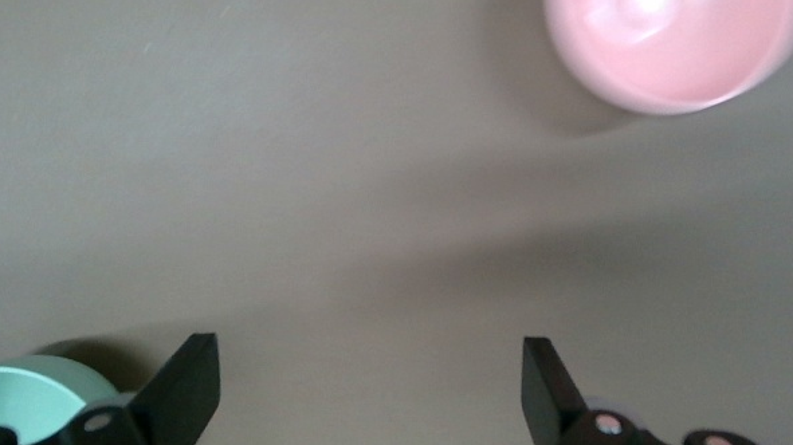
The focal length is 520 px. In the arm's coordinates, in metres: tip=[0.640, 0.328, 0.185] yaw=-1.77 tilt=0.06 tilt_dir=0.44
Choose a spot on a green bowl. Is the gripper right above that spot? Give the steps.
Green bowl: pixel (32, 393)
Spot straight below the gripper: (401, 229)
Error right in the image ~ -0.248 m
Error up in the image ~ -0.107 m
Image right, in the arm's axes = (cos(yaw), sin(yaw)) = (cos(-1.77), sin(-1.77)) = (-0.198, -0.980)
Image up, in the arm's axes = (-sin(yaw), cos(yaw)) = (0.980, -0.198)
Move = error right * image right + error up * image up = -0.248 * (-0.198, -0.980) + (-0.107) * (0.980, -0.198) = (-0.056, 0.264) m
New position = tip + move = (0.640, 0.328) + (-0.056, 0.264) = (0.584, 0.592) m
Distance to move = sqrt((-0.056)**2 + 0.264**2) = 0.270 m
Lined up (within 0.02 m)? 0.270 >= 0.02, so no
